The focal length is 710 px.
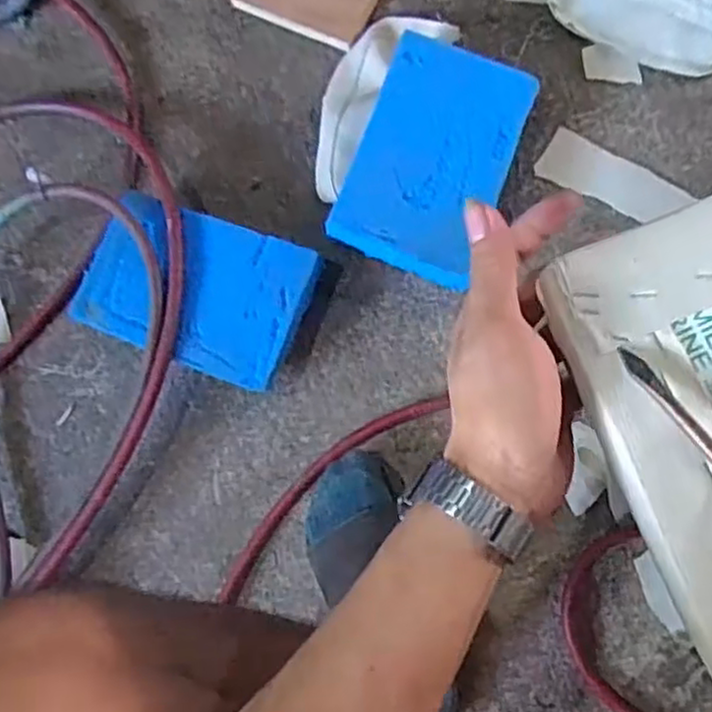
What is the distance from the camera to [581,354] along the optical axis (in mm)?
278

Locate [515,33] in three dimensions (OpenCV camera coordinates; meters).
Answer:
(0.166, -0.330, 0.767)

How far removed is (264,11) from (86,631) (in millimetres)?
708

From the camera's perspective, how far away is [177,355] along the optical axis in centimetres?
67.6

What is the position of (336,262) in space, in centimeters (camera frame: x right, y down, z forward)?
(-1.9, -9.2, 73.3)

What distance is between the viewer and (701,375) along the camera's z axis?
0.27m

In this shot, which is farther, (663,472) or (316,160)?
(316,160)

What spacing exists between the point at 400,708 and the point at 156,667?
0.393ft

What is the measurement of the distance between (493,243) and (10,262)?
0.65 m

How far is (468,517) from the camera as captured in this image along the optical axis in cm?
25.8

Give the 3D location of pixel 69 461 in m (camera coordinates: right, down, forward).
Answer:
(-0.283, 0.106, 0.709)

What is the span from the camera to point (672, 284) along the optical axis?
27.9cm

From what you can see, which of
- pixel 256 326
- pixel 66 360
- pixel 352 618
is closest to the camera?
pixel 352 618

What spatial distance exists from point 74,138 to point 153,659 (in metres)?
0.68

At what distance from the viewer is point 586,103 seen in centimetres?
74.7

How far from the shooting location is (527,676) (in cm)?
62.1

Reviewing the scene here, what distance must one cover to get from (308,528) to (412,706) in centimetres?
42.3

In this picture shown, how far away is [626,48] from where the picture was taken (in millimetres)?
751

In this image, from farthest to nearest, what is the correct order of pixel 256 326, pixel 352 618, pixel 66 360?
pixel 66 360 → pixel 256 326 → pixel 352 618

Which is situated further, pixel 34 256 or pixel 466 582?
pixel 34 256

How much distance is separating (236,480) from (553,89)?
0.51 metres

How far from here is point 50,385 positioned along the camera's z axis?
74.2 centimetres

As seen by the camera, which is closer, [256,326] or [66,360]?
[256,326]
